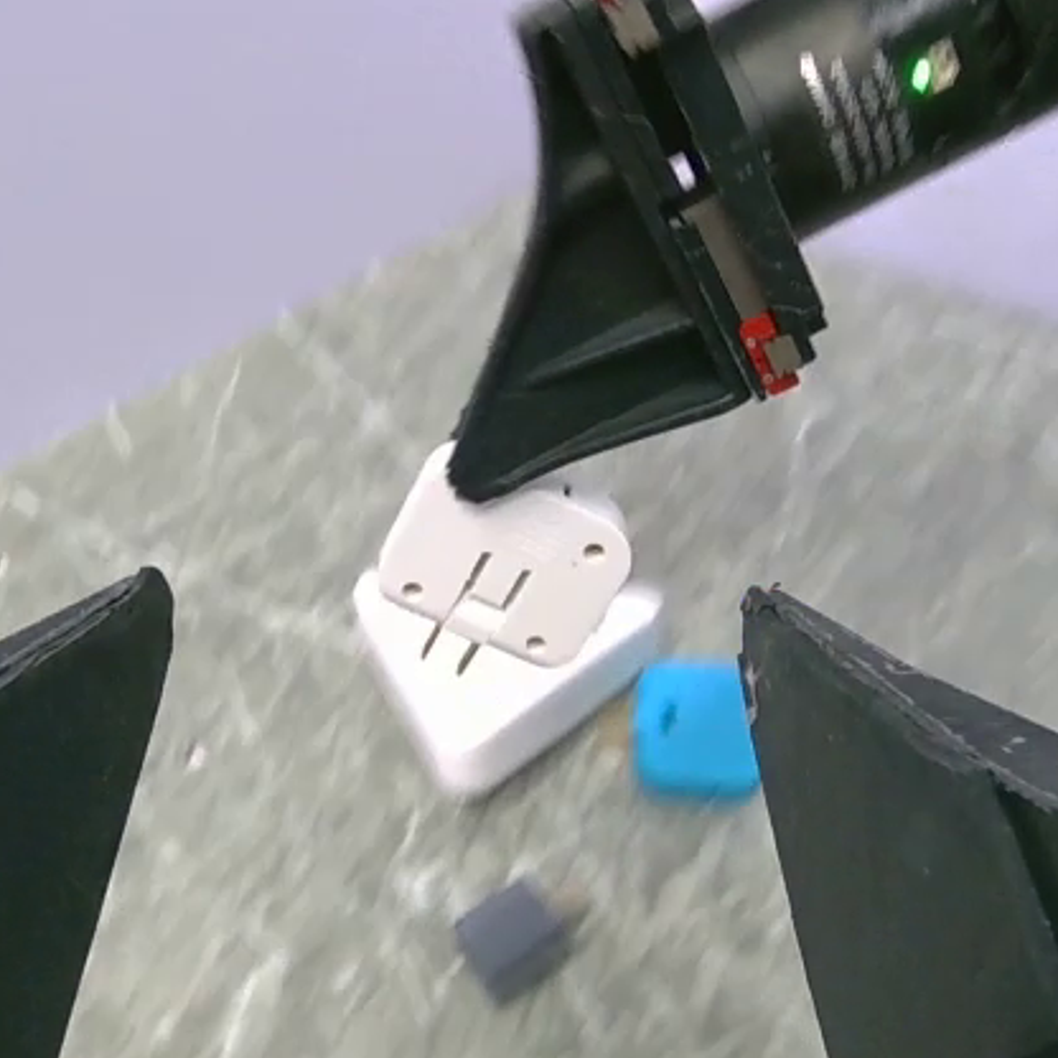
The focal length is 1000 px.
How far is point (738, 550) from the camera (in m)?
0.541
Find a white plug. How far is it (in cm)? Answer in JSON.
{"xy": [504, 621], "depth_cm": 29.2}
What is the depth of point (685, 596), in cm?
51.9
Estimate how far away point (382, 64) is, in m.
0.750
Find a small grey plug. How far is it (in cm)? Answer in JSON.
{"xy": [515, 937], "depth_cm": 36.0}
